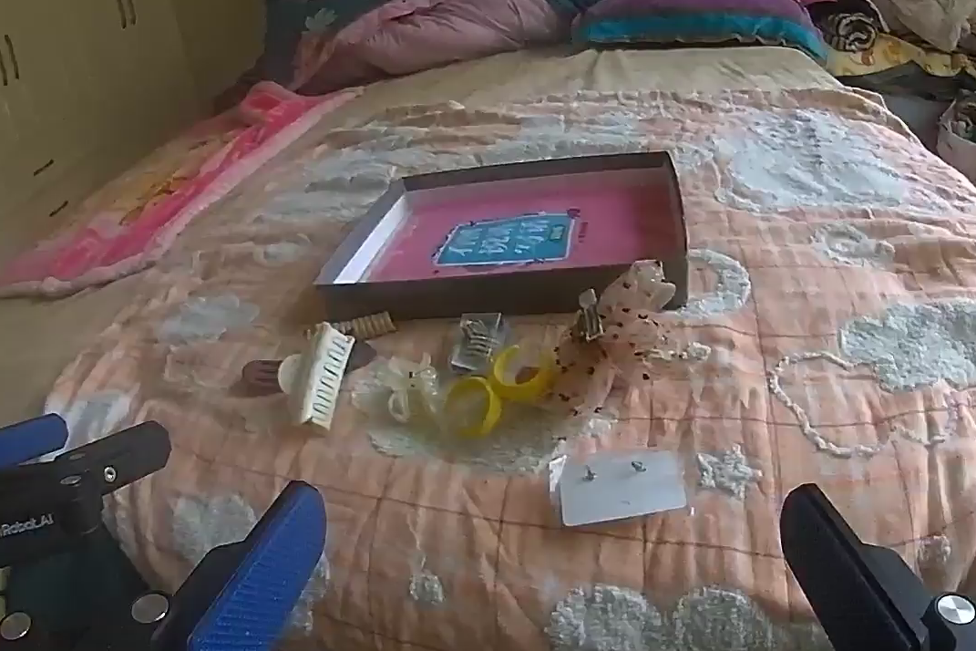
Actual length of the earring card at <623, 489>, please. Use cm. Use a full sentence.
The estimate for the length of the earring card at <623, 489> is 6.7 centimetres.
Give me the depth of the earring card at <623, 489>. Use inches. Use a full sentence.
The camera sees the earring card at <623, 489> at a depth of 11.2 inches.
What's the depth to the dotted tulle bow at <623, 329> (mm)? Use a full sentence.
The range from the camera to the dotted tulle bow at <623, 329> is 311 millimetres.
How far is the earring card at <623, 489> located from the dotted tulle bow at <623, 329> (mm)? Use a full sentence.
In the real scene, the earring card at <623, 489> and the dotted tulle bow at <623, 329> are separated by 88 millimetres, point to point.
